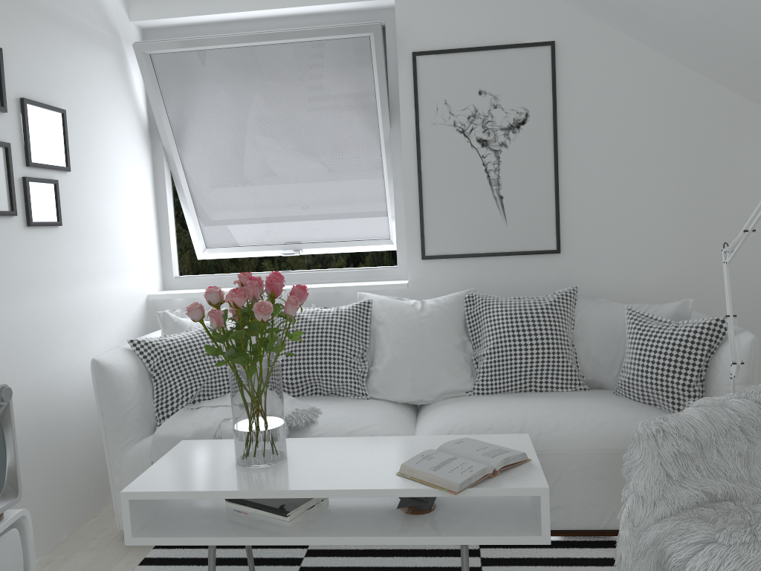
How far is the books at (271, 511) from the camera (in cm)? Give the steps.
Opposite edges: (225, 504), (327, 502)
True size ~ 31.9 cm
Apparent size = sqrt((327 - 225)**2 + (504 - 502)**2) = 102 px
Focal length ~ 660 px
Distance = focal length * true size / apparent size = 660 * 31.9 / 102 = 206.4 cm
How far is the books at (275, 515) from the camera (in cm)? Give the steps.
Opposite edges: (225, 506), (328, 504)
True size ~ 32.2 cm
Apparent size = sqrt((328 - 225)**2 + (506 - 504)**2) = 103 px
Distance = focal length * true size / apparent size = 660 * 32.2 / 103 = 206.3 cm
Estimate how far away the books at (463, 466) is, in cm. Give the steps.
Opposite edges: (398, 473), (529, 459)
True size ~ 38.8 cm
Apparent size = sqrt((529 - 398)**2 + (473 - 459)**2) = 132 px
Distance = focal length * true size / apparent size = 660 * 38.8 / 132 = 194.0 cm
